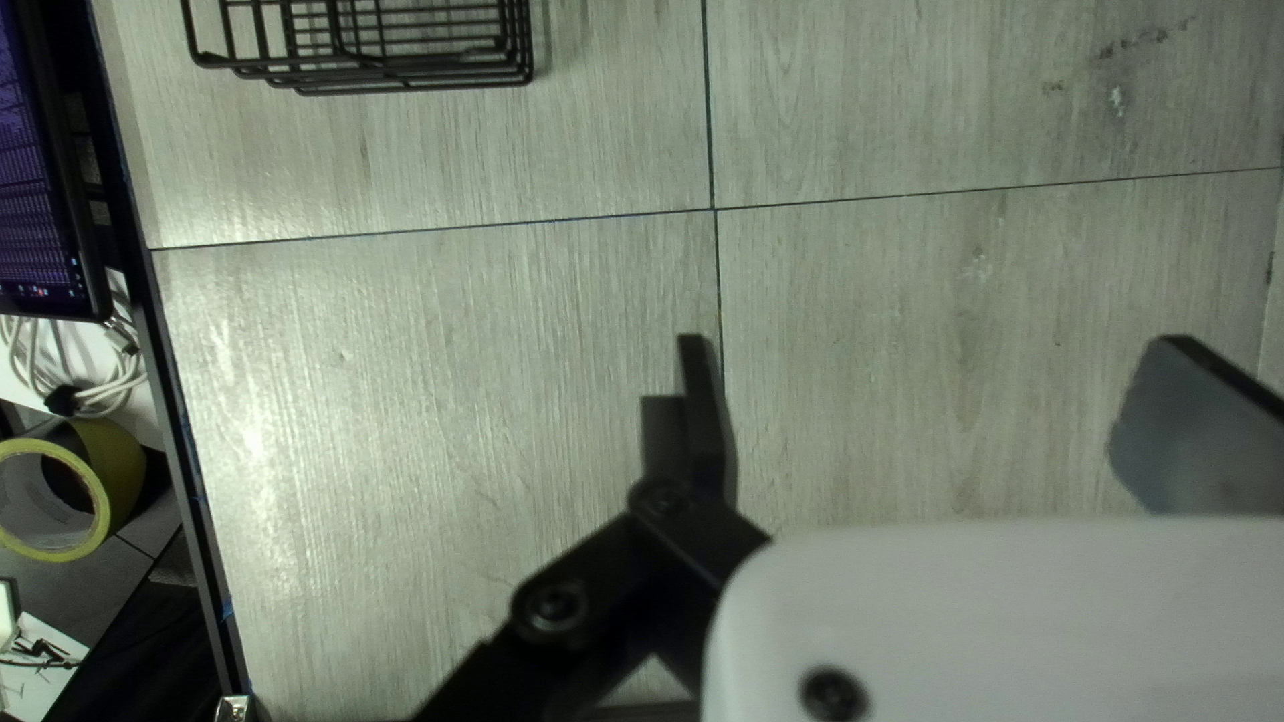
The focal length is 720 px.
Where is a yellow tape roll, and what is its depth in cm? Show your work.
Position in the image: (51, 532)
Edge pixels: (72, 419), (72, 559)
Apparent span = 559 - 419 = 140 px
Physical span: about 10.4 cm
Depth = focal length * physical span / apparent span = 720 * 10.4 / 140 = 53.5 cm
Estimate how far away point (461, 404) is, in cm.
41.2
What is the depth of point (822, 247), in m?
0.394
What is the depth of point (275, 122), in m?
0.374
